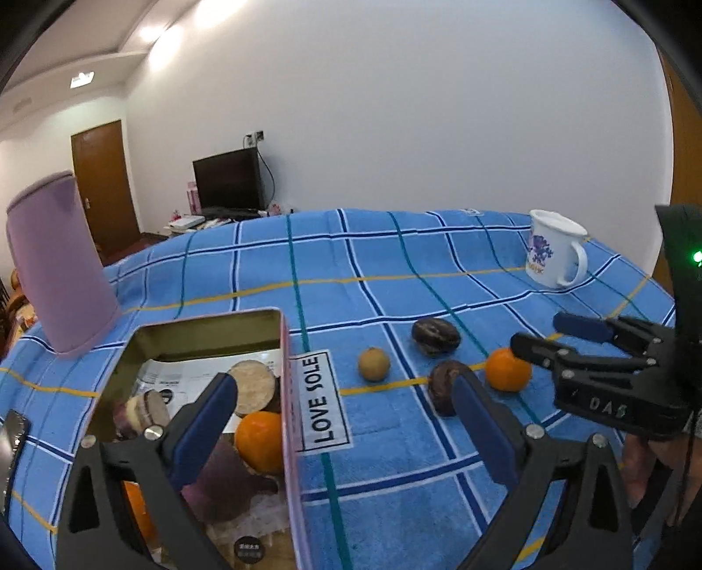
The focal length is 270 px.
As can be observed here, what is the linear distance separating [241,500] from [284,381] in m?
0.075

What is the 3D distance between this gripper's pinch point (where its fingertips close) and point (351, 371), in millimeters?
84

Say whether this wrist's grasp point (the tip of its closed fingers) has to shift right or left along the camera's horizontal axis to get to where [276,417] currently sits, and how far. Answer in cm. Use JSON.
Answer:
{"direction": "left", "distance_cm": 3.7}

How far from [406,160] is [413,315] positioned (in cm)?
117.0

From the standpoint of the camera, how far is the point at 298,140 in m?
1.393

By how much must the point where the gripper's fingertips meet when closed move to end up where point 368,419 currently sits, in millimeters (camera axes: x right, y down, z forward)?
(18, 48, 41)

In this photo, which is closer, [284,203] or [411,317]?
[411,317]

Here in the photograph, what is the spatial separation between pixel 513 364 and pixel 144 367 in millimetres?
318

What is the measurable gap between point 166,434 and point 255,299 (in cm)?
24.6

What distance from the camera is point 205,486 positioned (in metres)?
0.093

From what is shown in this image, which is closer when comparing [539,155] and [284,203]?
[539,155]

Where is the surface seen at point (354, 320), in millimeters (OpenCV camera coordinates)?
(11, 20, 266)

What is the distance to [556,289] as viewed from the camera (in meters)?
0.302

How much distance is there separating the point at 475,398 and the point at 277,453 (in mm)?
103

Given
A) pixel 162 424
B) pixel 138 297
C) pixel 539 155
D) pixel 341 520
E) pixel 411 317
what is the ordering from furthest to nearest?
1. pixel 539 155
2. pixel 138 297
3. pixel 411 317
4. pixel 162 424
5. pixel 341 520

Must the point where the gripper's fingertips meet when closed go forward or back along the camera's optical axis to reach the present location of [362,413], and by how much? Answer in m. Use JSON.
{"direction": "forward", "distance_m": 0.046}

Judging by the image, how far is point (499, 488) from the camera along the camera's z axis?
0.114 m

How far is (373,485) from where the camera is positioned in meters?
0.131

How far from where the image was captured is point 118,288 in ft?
1.058

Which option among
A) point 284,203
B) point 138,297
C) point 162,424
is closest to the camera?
point 162,424

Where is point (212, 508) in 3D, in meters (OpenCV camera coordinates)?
(-0.064, 0.101, 0.089)

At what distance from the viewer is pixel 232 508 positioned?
97 millimetres

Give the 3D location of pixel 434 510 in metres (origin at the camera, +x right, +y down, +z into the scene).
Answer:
(0.052, 0.120, 0.111)

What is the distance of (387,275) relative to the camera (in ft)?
1.096

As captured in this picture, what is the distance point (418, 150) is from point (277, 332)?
1.238 meters

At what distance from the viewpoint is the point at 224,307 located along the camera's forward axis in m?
0.296

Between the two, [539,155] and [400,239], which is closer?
[400,239]
